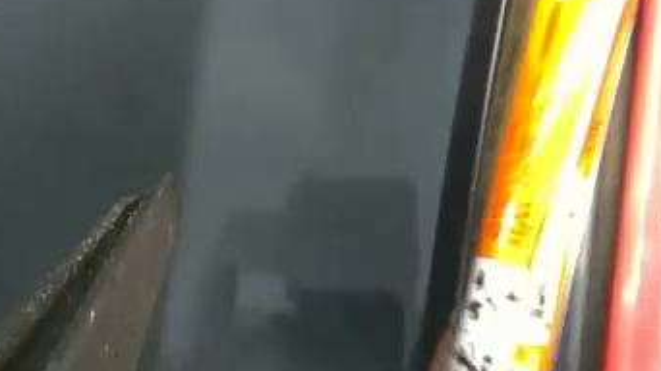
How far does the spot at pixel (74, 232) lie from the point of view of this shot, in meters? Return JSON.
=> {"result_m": 0.256}
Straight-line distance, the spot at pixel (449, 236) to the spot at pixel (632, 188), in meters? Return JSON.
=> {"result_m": 0.057}
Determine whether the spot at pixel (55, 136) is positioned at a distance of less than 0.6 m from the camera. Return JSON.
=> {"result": true}
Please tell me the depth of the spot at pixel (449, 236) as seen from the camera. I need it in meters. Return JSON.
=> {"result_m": 0.201}
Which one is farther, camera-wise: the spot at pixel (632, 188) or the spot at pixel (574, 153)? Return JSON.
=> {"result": "spot at pixel (632, 188)"}
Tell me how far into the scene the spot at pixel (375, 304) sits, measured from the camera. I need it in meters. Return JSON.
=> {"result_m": 0.208}
